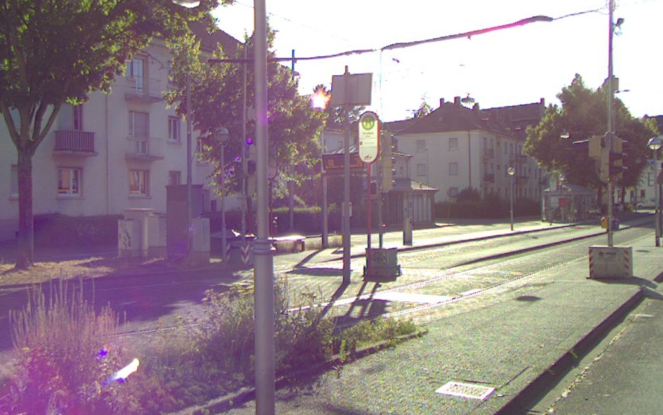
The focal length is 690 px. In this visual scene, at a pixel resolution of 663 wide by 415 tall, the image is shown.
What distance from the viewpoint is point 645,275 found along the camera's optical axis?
1482 cm

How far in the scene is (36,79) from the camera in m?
16.9

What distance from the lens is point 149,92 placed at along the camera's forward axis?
114 feet

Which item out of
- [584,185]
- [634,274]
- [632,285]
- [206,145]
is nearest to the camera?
[632,285]

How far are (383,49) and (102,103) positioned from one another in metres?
19.6

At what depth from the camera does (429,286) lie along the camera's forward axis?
14.1 metres

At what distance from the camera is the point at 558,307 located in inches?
402

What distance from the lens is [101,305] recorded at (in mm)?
10739

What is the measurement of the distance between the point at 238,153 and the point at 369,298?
10.4 metres

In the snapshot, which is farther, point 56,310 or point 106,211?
point 106,211

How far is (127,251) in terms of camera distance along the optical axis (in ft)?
63.0

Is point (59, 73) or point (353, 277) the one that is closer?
point (353, 277)

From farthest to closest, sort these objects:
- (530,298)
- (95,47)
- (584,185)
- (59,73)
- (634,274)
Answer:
(584,185) → (95,47) → (59,73) → (634,274) → (530,298)

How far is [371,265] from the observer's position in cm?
1655

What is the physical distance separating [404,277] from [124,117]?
72.0ft

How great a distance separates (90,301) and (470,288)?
7202mm

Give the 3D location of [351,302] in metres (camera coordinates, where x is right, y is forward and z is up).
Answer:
(0.28, 11.65, -1.50)

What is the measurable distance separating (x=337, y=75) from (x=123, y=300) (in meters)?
6.94

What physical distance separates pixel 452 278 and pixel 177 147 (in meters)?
24.2

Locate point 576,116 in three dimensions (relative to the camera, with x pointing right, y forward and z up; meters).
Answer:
(24.59, 76.83, 9.06)

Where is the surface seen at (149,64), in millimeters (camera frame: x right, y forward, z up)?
(-9394, 34781, 7153)

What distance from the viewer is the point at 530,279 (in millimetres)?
14984

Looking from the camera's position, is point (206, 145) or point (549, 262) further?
point (206, 145)
